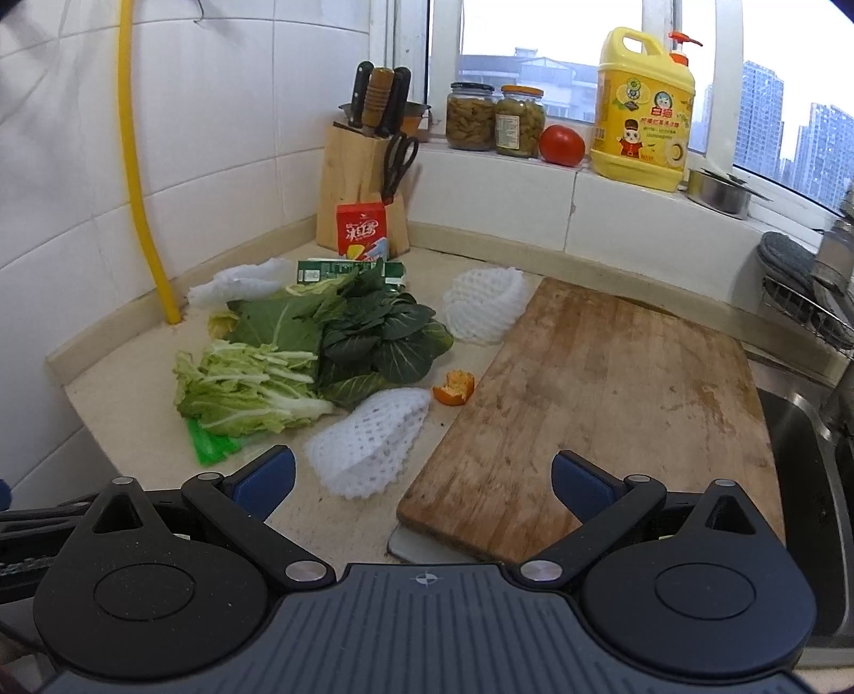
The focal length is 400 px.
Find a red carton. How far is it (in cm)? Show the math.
Pixel: (363, 239)
Edge pixels: (337, 232), (386, 230)
Apparent size = sqrt((386 - 337)^2 + (232 - 230)^2) = 49 px
Real size: about 6.5 cm
Depth = focal length * real size / apparent size = 400 * 6.5 / 49 = 53.1 cm
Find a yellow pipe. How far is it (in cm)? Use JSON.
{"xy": [170, 297], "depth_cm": 43.5}
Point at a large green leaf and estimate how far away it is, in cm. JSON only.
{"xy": [404, 319], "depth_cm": 34.1}
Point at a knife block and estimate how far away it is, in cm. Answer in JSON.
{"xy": [351, 176], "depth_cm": 54.0}
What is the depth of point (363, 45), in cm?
60.1
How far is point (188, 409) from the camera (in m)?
0.297
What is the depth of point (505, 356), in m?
0.369
